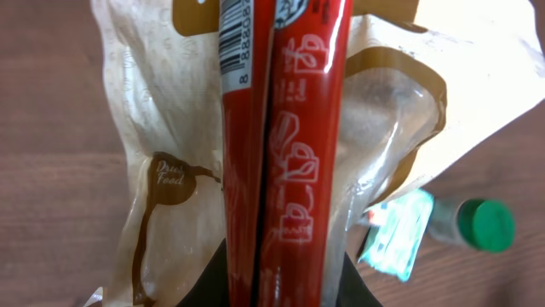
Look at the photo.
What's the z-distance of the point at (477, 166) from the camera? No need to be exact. approx. 45 centimetres
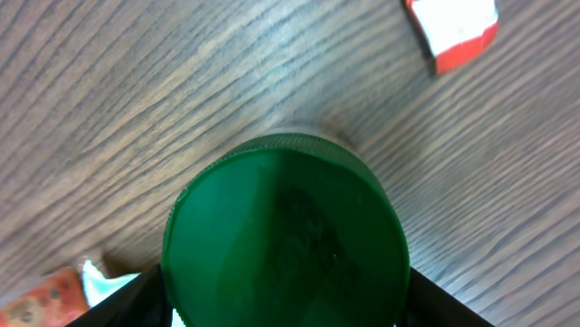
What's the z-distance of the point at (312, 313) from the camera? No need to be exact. approx. 8 centimetres
